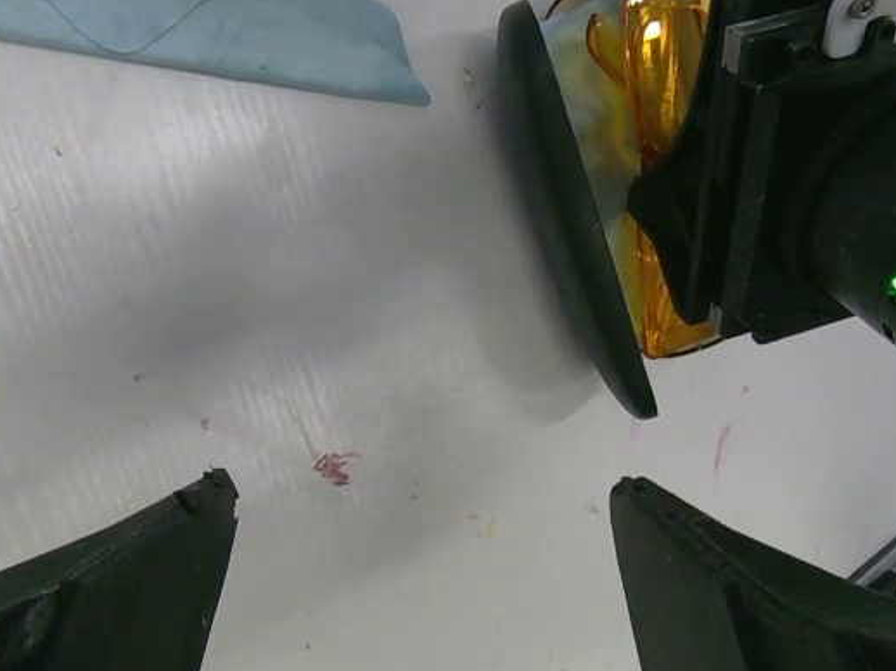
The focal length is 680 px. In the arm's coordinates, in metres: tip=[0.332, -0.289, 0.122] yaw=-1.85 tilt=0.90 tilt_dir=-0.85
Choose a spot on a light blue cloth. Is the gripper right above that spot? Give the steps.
Light blue cloth: pixel (317, 37)
Where the gripper would land: (270, 426)
Offset right in the picture ≈ 0.017 m
Offset up in the picture ≈ 0.127 m
Picture right, in the arm's axes = (cos(yaw), sin(yaw)) = (cos(-1.85), sin(-1.85)) = (-0.276, -0.961)
Picture up, in the arm's axes = (-sin(yaw), cos(yaw)) = (0.961, -0.276)
Move = offset right · picture right + offset up · picture up = 0.017 · (-0.276, -0.961) + 0.127 · (0.961, -0.276) = (0.117, -0.051) m
Goal = tip + move = (0.332, -0.289) + (0.117, -0.051) = (0.449, -0.340) m
Distance to move = √(0.117² + (-0.051)²) = 0.128 m
Lined up (within 0.02 m)? 0.128 ≥ 0.02, so no
